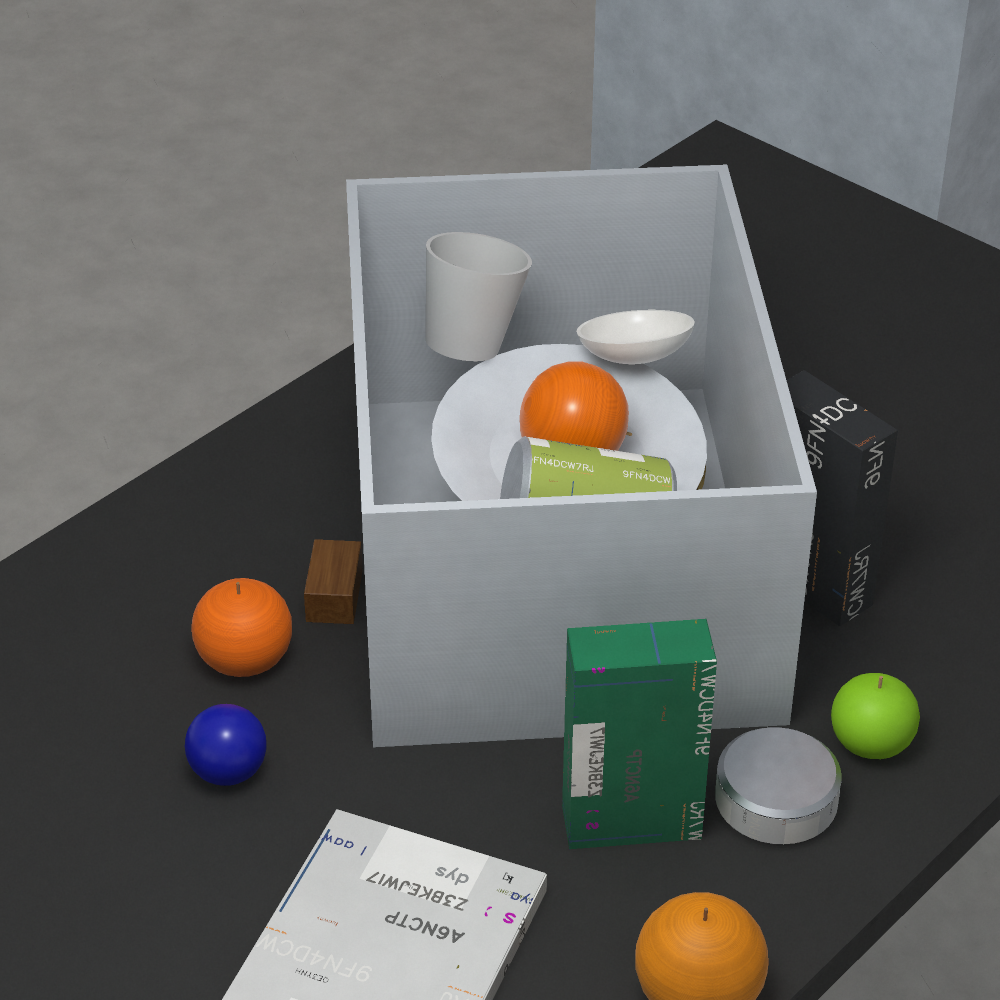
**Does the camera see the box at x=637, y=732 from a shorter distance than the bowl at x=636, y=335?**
Yes

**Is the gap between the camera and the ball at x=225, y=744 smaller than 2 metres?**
Yes

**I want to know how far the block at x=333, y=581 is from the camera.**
Around 1.77 metres

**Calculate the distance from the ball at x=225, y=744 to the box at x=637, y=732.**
Around 0.29 metres

